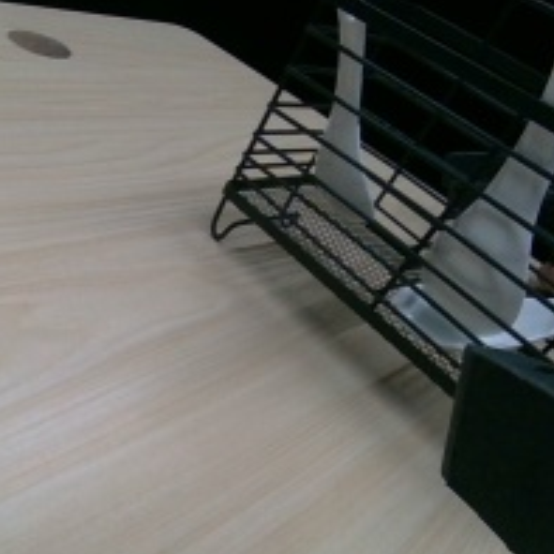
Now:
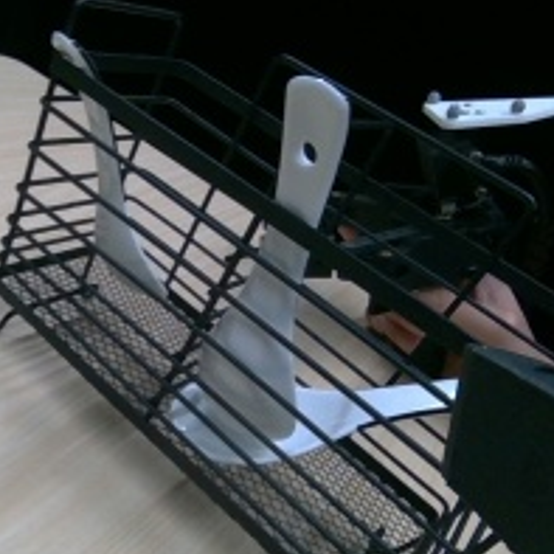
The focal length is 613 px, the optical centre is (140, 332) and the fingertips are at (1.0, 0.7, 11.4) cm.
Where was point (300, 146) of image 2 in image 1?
out of view
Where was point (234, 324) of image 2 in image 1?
[478, 217]
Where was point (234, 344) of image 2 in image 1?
[475, 234]
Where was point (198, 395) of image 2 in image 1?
[427, 285]
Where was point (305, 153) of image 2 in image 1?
out of view
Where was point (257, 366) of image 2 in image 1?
[496, 253]
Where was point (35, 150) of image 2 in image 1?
[280, 77]
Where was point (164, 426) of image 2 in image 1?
[390, 314]
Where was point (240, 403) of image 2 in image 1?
[475, 289]
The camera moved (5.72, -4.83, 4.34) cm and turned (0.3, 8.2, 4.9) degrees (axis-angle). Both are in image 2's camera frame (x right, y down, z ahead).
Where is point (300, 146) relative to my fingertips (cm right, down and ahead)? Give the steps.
Same point in image 1: out of view, so can't triangulate
Depth by eye ≈ 15.9 cm
Right of the camera = (x - centre x) · depth / focal length = (300 - 140) · 15.9 / 613 = 4.2 cm
Down from the camera = (y - centre y) · depth / focal length = (146 - 332) · 15.9 / 613 = -4.8 cm
From the fingertips = (right, down, depth) - fingertips = (4.2, -4.8, 15.9) - (1.0, 0.7, 11.4) = (3.2, -5.5, 4.5) cm
Is that point where the fingertips would close? no
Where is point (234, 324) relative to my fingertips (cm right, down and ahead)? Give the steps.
Same point in image 1: (478, 217)
Lens distortion: small
Without the rotation = (478, 217) rotated by (-0.3, -8.2, -4.9) degrees = (361, 204)
Disparity in x = 361 - 234 = 127 px
Pixels from centre = 361 - 140 = 221 px
Depth = (focal length · move right - pixels from centre · move ahead) / disparity = (613 · 5.72 - 221 · 4.34) / 127 = (3506.36 - 959.14) / 127 = 2547.22 / 127 = 20.1 cm
Right of the camera = (x - centre x) · depth / focal length = (234 - 140) · 20.1 / 613 = 3.1 cm
Down from the camera = (y - centre y) · depth / focal length = (324 - 332) · 20.1 / 613 = -0.3 cm
From the fingertips = (right, down, depth) - fingertips = (3.1, -0.3, 20.1) - (1.0, 0.7, 11.4) = (2.1, -1.0, 8.7) cm
Is that point where the fingertips would close? no
